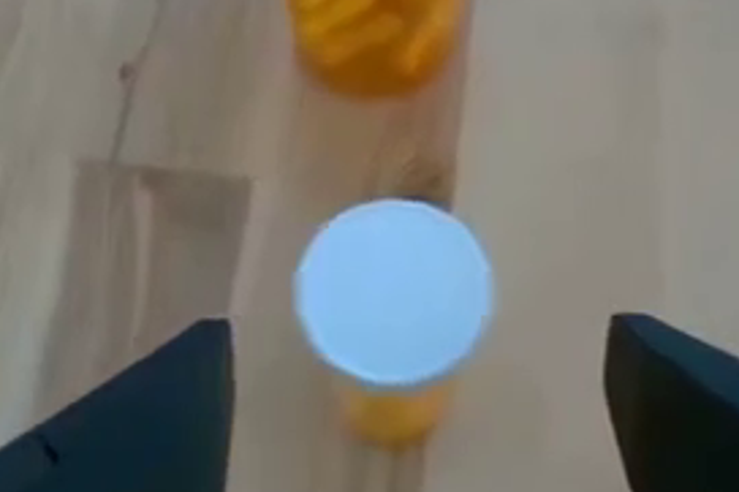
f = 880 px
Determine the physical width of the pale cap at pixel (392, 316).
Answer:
2.7 cm.
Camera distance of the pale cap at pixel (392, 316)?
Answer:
12.0 cm.
